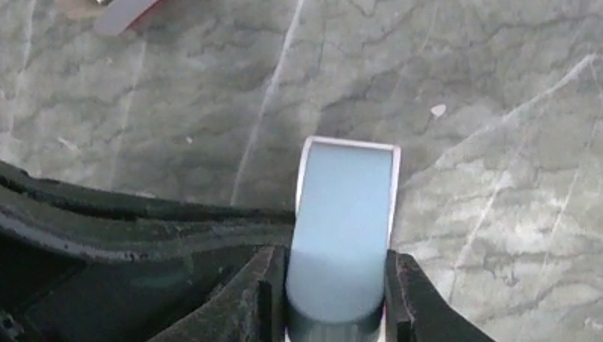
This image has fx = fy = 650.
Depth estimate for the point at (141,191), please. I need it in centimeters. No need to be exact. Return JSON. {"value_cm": 21}
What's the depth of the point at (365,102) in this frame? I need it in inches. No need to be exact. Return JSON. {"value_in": 8}
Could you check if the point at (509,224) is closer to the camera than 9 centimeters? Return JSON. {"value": false}
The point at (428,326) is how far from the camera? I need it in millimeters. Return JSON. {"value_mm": 98}
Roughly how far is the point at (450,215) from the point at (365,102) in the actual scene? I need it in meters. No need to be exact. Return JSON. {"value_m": 0.04}
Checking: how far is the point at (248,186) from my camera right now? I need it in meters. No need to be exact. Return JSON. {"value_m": 0.21}
